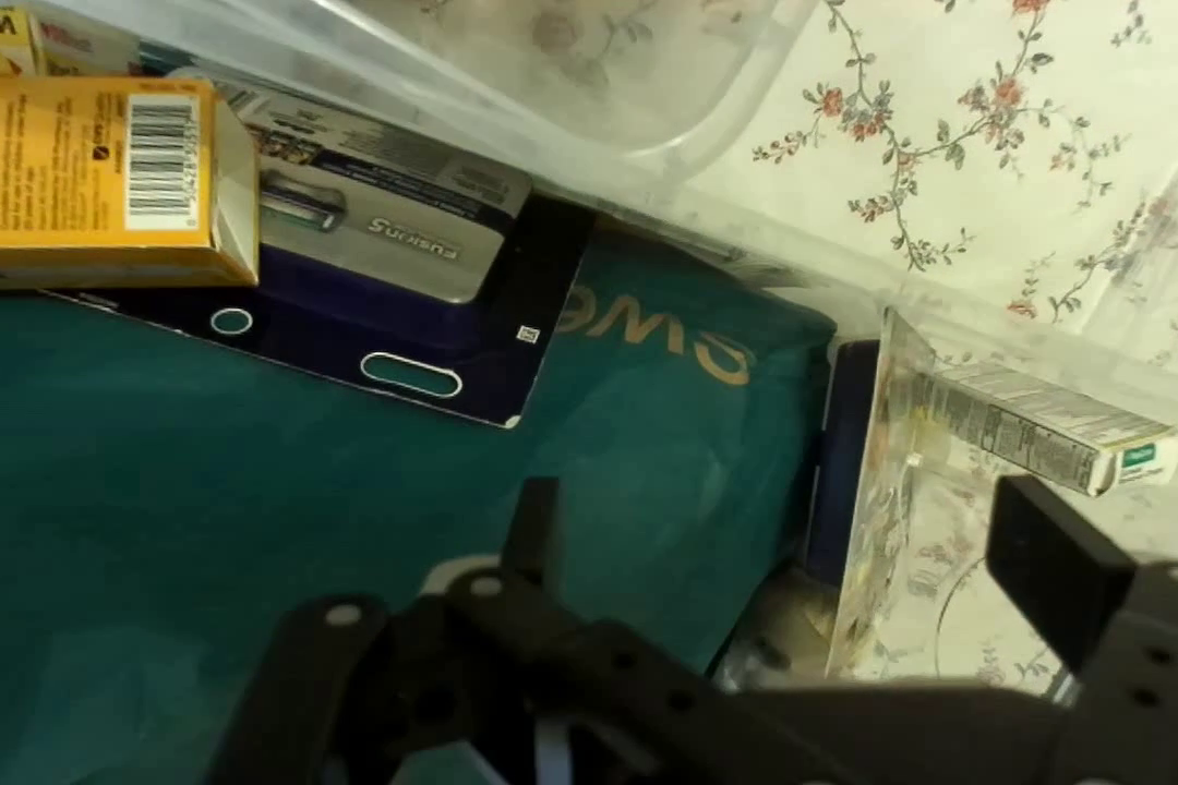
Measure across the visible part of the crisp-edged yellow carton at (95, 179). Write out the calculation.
Physical size ≈ 6.0 cm
Endpoints: (95, 76), (95, 288)
Size in pixels = 288 − 76 = 212 px
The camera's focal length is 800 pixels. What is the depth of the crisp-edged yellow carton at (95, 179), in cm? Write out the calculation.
Depth = focal length × physical size / size in pixels = 800 × 6.0 / 212 = 22.6 cm
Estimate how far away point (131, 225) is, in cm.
21.3
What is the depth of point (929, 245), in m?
0.50
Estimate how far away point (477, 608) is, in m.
0.11
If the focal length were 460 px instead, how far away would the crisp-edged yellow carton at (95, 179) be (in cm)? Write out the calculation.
Depth = focal length × physical size / size in pixels = 460 × 6.0 / 212 = 13.0 cm
